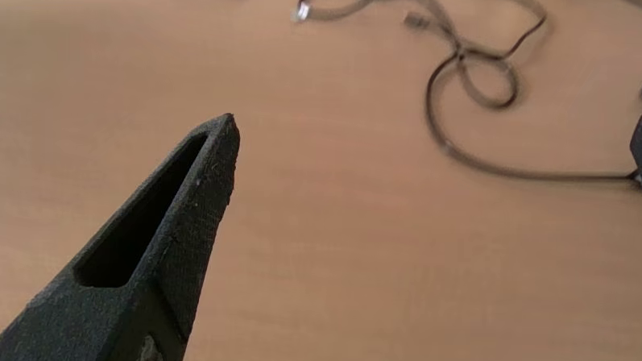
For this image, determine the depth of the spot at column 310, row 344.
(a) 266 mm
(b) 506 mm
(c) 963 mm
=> (a)
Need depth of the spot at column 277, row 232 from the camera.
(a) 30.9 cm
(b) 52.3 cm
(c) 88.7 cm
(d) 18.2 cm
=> (a)
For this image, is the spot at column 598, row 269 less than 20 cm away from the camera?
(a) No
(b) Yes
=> (a)
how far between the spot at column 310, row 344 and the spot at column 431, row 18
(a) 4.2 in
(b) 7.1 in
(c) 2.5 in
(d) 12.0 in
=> (d)
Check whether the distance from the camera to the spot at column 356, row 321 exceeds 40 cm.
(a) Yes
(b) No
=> (b)
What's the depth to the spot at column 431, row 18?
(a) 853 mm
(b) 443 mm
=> (b)
